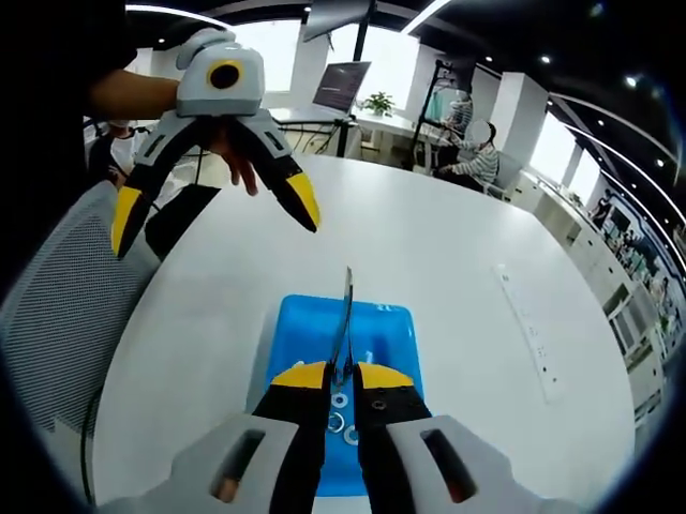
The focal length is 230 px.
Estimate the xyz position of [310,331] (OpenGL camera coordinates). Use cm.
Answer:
(-3.6, -7.3, -22.7)

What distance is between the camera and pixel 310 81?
297.6 centimetres

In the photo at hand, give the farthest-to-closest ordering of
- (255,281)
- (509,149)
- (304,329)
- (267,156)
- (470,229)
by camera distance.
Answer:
(509,149) > (470,229) > (255,281) > (304,329) > (267,156)

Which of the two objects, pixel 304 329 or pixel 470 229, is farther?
pixel 470 229

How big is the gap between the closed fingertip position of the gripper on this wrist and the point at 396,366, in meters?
0.097

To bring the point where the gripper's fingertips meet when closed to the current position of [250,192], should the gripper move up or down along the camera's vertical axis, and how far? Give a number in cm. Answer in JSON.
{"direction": "up", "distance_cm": 13.5}

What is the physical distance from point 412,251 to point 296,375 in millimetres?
324

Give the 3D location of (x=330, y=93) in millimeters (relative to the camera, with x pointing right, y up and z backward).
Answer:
(-58, 682, -735)

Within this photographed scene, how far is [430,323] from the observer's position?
268 millimetres

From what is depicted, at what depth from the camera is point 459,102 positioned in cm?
135.1

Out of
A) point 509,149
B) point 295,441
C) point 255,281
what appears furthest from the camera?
point 509,149

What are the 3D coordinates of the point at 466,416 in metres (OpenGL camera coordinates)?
(0.133, -0.169, -0.178)

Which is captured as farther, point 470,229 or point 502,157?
point 502,157

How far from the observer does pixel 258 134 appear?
0.164 metres

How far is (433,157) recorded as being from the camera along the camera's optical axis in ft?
6.823

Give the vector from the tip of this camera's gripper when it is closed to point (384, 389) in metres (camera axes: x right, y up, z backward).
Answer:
(0.012, 0.010, 0.046)

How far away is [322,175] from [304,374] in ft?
1.765

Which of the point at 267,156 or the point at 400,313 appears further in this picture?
the point at 400,313

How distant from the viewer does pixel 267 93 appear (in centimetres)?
313.0

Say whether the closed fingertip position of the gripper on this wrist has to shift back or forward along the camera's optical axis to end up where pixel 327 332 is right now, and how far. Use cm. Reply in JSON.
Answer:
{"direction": "forward", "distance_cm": 10.4}

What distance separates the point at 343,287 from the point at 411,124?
8.768ft

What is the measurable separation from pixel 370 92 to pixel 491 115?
2.373 meters

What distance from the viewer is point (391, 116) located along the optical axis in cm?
260.8

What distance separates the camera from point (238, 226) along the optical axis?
0.346 m

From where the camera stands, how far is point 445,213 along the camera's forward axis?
20.42 inches

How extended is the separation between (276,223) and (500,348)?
0.404 m

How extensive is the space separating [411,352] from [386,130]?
2.120 metres
